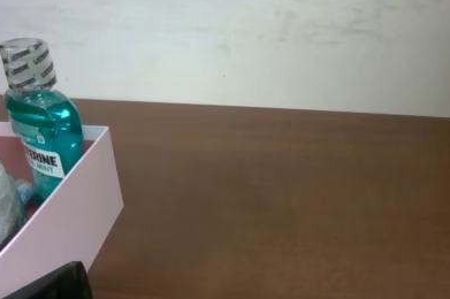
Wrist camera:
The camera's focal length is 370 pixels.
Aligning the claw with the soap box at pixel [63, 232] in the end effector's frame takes 153 millimeters to the left and 102 millimeters down.
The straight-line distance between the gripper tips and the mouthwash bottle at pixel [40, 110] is 274 millimeters.
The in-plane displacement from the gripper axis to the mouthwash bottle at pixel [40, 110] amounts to 182 millimeters to the left and 26 millimeters down.
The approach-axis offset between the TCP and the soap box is 149 millimeters.
